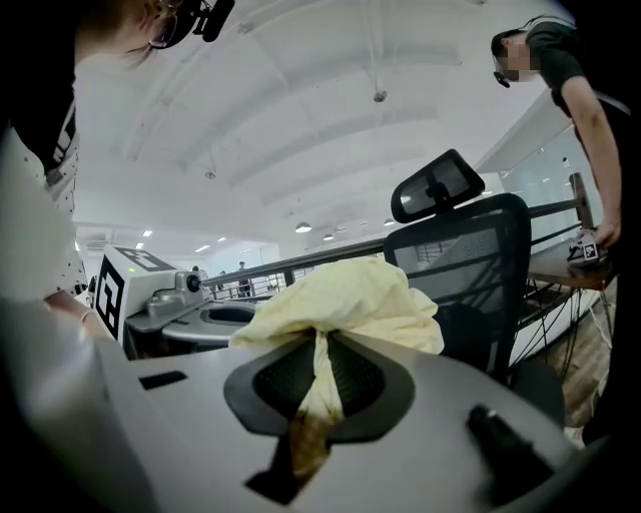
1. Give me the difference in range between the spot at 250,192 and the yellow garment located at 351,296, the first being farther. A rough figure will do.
4.2 m
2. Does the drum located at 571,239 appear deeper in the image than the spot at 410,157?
No drum in view, so I can't say.
